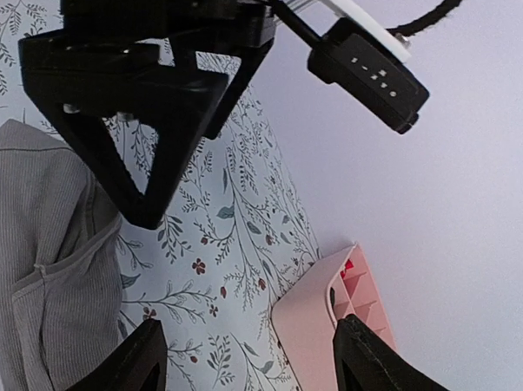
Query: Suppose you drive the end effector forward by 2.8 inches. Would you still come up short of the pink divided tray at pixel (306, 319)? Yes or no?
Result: Yes
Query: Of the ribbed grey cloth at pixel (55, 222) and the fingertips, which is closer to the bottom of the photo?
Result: The fingertips
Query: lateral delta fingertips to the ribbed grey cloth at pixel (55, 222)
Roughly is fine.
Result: Left: 5 inches
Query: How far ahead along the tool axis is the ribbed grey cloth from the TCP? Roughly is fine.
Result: About 3 inches
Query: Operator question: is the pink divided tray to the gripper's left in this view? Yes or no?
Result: No
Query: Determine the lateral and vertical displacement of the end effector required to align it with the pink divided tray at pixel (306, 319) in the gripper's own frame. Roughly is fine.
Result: Right: 3 inches and down: 7 inches
